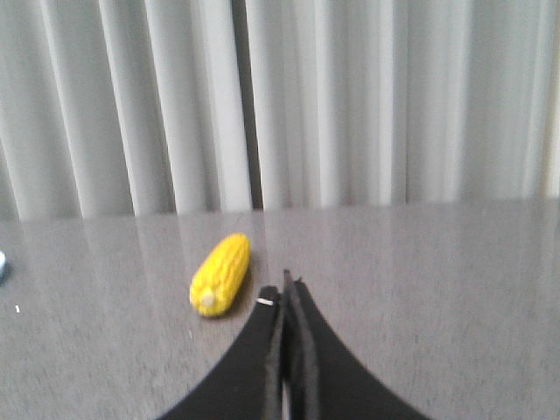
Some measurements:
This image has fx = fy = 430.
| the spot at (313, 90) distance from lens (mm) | 757 |
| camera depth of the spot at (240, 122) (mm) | 796 |
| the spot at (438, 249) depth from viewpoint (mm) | 596 |
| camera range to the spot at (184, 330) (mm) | 449 |
